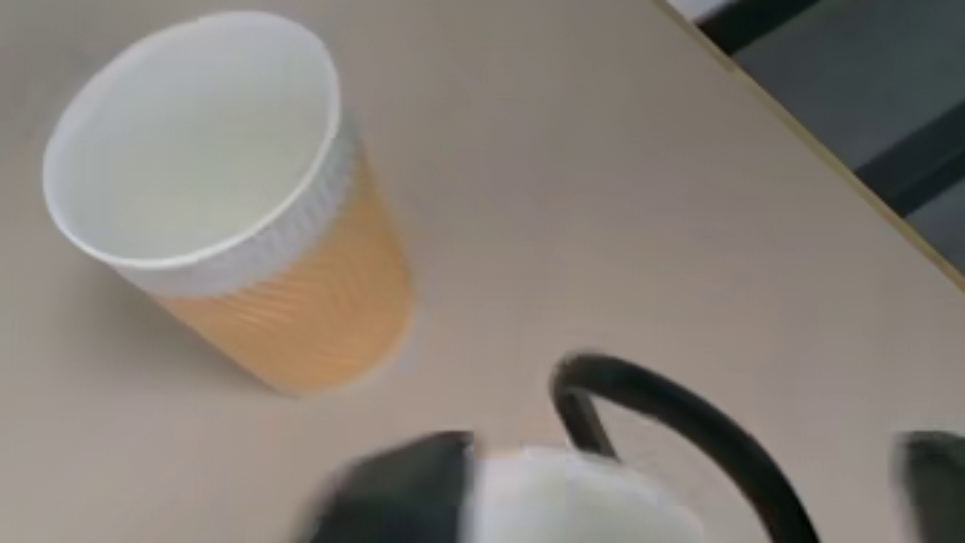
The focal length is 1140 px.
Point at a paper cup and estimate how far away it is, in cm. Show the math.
Position in the image: (205, 168)
Endpoints: (155, 36), (283, 390)
Span in pixels = sqrt((283 - 155)**2 + (390 - 36)**2) = 376 px
Actual span ~ 9.6 cm
Distance = focal length * actual span / span in pixels = 1140 * 9.6 / 376 = 29.1 cm
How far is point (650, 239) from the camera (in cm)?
31.8
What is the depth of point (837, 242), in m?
0.307
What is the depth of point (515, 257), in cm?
32.4
